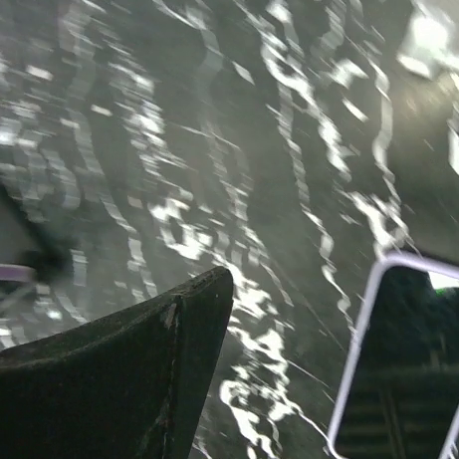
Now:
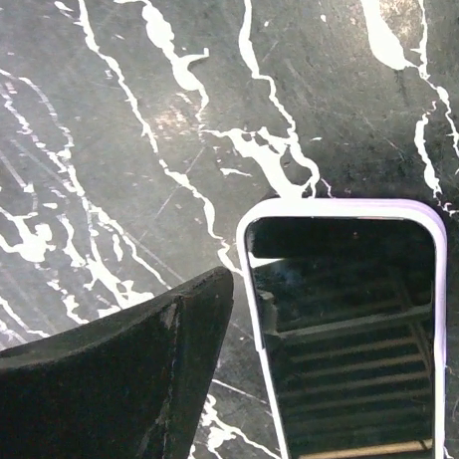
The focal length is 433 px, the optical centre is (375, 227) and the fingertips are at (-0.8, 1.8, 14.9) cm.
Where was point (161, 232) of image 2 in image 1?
[289, 251]
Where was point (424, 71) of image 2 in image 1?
out of view
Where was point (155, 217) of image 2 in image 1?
[288, 240]
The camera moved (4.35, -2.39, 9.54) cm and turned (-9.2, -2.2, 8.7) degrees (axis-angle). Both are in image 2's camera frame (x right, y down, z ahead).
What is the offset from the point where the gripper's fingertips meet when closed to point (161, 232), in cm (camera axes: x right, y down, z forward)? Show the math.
Match in image 1: (289, 251)
Lens distortion: small
Without the rotation = (289, 251) rotated by (9.2, 2.2, -8.7) degrees = (305, 193)
Shift in x = 305 - 161 = 144 px
Pixels from centre = 305 - 375 = -70 px
Depth = (focal length × move right - pixels from centre × move ahead) / shift = (433 × 4.35 - (-70) × 9.54) / 144 = (1883.55 - (-667.8)) / 144 = 2551.35 / 144 = 17.7 cm
Right of the camera = (x - centre x) × depth / focal length = (161 - 375) × 17.7 / 433 = -8.7 cm
Down from the camera = (y - centre y) × depth / focal length = (232 - 227) × 17.7 / 433 = 0.2 cm
Offset = (right, down, depth) - fingertips = (-8.7, 0.2, 17.7) - (-0.8, 1.8, 14.9) = (-7.9, -1.6, 2.8) cm
Between the fingers? no
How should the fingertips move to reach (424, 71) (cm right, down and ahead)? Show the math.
Match in image 1: out of view, so can't triangulate
Estimated depth ≈ 13.3 cm
Right of the camera = (x - centre x) × depth / focal length = (424 - 375) × 13.3 / 433 = 1.5 cm
Down from the camera = (y - centre y) × depth / focal length = (71 - 227) × 13.3 / 433 = -4.8 cm
Offset = (right, down, depth) - fingertips = (1.5, -4.8, 13.3) - (-0.8, 1.8, 14.9) = (2.3, -6.6, -1.6) cm
Between the fingers? no
